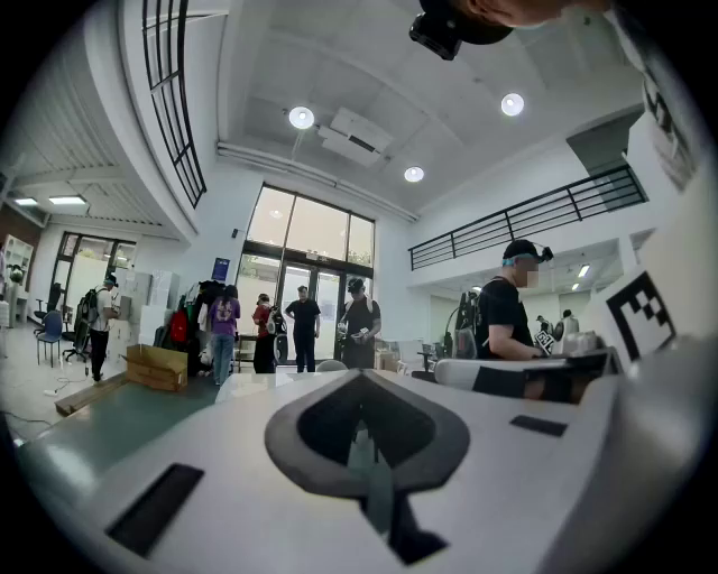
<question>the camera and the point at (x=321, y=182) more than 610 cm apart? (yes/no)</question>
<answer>No.</answer>
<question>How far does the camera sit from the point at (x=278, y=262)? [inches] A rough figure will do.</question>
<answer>151 in.</answer>
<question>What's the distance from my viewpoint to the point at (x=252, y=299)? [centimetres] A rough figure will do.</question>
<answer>343 cm.</answer>
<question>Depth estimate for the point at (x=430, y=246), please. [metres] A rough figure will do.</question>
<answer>5.01 m.</answer>
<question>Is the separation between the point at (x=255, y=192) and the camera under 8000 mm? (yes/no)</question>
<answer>Yes.</answer>
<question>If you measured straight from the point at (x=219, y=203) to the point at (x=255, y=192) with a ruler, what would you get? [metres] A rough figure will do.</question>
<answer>0.92 m.</answer>
